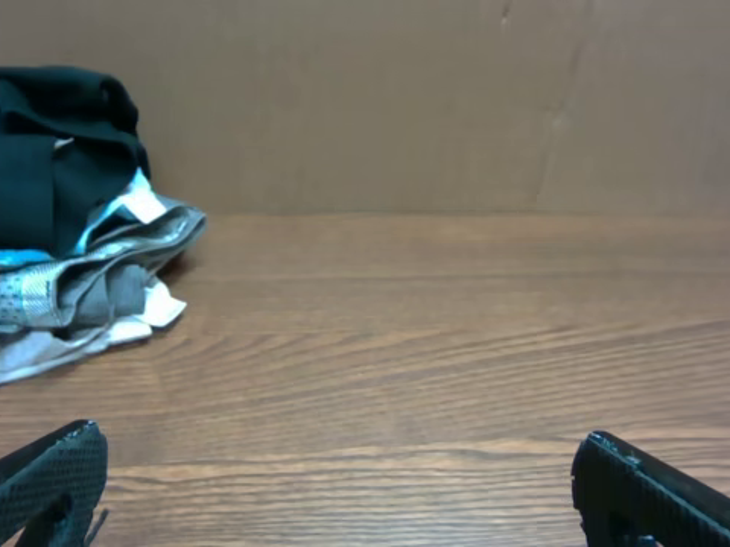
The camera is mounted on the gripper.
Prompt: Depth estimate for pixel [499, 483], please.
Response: 0.297 metres

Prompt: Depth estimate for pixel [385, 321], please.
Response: 0.432 metres

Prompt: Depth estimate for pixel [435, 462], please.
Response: 0.307 metres

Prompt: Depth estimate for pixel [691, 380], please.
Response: 0.400 metres

